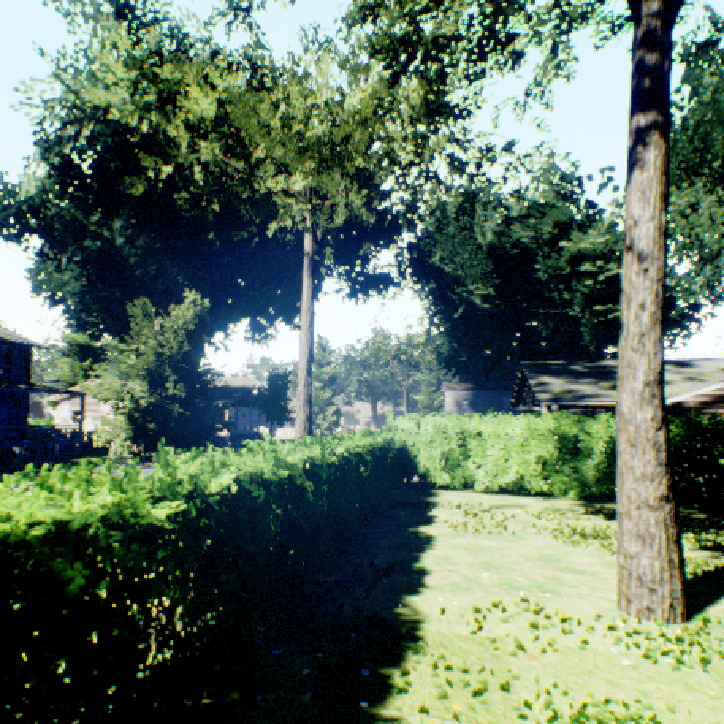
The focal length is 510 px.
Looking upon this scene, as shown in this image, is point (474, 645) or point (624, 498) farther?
point (624, 498)

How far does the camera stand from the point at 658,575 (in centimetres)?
724

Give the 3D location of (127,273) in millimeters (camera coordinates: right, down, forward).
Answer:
(-13906, -5204, 28827)

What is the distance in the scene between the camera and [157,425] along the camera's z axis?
9.67m

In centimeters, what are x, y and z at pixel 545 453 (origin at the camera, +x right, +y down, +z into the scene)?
(638, 328, 1854)

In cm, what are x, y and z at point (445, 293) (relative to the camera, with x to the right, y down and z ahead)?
(715, -589, 4563)

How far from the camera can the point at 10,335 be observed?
35.9 metres

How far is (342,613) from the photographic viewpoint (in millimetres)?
6922

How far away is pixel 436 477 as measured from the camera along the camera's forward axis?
19.8m

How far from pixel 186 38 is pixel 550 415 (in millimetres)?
33040

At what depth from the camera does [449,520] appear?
1398 centimetres

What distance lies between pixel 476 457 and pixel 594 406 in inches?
492

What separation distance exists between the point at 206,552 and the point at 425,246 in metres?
49.3

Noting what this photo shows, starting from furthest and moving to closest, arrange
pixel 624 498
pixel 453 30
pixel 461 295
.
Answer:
1. pixel 461 295
2. pixel 453 30
3. pixel 624 498

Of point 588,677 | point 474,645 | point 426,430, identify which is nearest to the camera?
point 588,677

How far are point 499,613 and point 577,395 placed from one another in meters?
16.7

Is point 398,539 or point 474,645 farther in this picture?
point 398,539

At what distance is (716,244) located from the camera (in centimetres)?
2869

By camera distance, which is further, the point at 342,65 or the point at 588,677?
the point at 342,65

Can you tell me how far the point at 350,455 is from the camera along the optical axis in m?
9.76

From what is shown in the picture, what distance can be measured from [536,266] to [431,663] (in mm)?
44918

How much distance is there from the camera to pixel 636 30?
828cm

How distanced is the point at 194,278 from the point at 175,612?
104 feet
